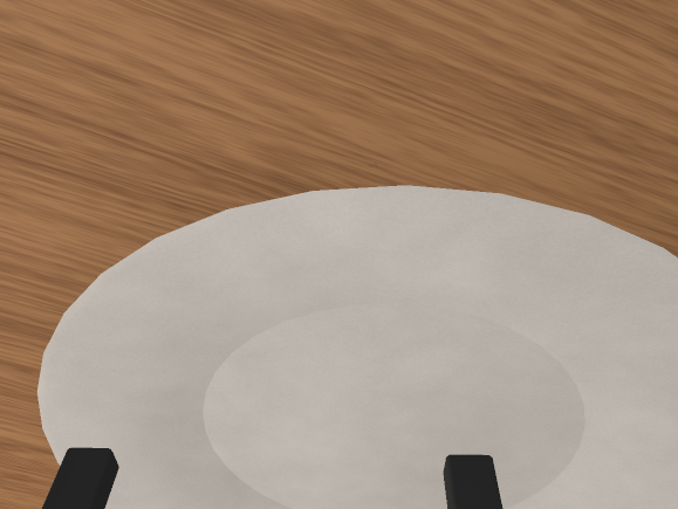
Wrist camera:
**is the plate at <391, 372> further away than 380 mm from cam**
no

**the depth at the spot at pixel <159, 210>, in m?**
0.173 m

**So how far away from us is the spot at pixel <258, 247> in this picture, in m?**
0.159 m

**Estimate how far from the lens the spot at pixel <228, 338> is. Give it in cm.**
19.8 cm

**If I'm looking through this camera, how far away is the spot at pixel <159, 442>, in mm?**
234 mm

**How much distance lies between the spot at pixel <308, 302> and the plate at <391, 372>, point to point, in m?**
0.044 m

